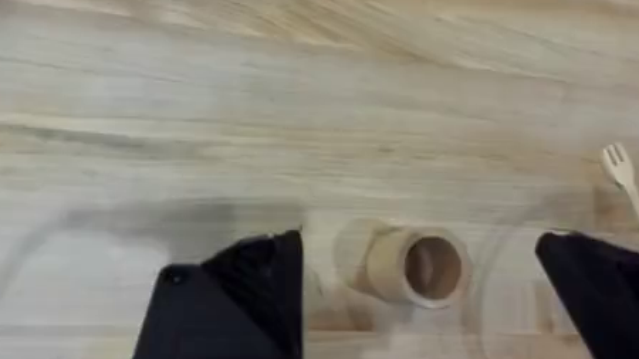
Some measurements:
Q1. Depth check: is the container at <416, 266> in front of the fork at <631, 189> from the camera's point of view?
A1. yes

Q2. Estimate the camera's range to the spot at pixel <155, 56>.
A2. 39.8 centimetres

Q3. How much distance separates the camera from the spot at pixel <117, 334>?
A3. 35.7 centimetres

